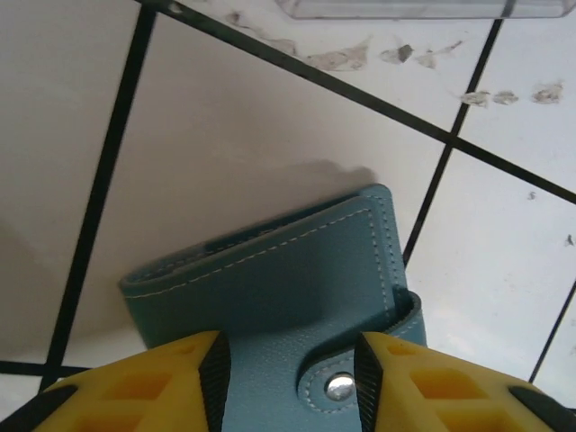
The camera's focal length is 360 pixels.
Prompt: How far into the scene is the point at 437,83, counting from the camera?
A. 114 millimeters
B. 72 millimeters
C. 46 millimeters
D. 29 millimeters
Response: A. 114 millimeters

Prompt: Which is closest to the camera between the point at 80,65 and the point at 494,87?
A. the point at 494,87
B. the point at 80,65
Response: B. the point at 80,65

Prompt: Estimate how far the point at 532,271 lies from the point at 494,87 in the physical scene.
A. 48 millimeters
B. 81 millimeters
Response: B. 81 millimeters

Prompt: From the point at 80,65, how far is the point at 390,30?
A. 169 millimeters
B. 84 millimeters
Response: B. 84 millimeters

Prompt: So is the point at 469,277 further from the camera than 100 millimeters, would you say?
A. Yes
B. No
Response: A. Yes

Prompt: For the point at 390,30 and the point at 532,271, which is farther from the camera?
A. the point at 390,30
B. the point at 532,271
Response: B. the point at 532,271

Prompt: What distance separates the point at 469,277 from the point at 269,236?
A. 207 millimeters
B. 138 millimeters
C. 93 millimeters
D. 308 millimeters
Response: C. 93 millimeters

